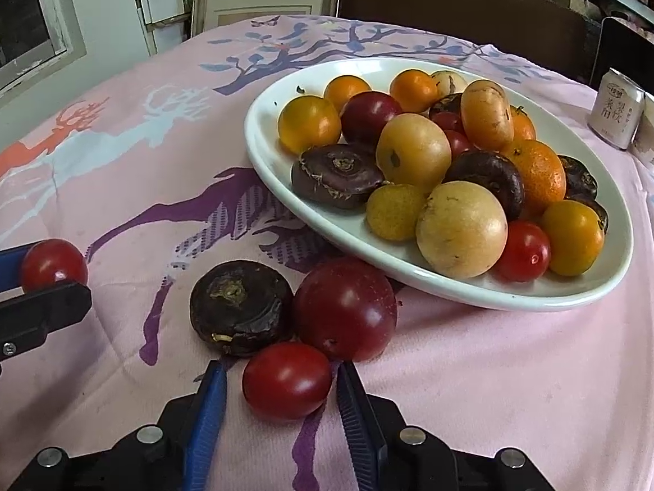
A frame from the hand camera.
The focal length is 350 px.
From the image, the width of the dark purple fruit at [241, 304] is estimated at 0.040 meters.
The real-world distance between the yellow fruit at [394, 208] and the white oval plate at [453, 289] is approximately 0.052 meters.
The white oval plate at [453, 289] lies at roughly 0.109 meters from the camera.
